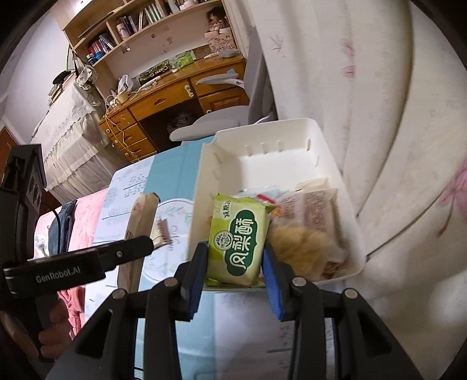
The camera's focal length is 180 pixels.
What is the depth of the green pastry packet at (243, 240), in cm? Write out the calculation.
True span ≈ 3.8 cm
Edge pixels: (209, 236), (264, 244)
Apparent span = √((264 − 209)² + (244 − 236)²) = 56 px
Depth = focal length × true span / apparent span = 180 × 3.8 / 56 = 12.2 cm
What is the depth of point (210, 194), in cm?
34.3
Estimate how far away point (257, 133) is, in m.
0.368
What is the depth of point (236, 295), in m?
0.272
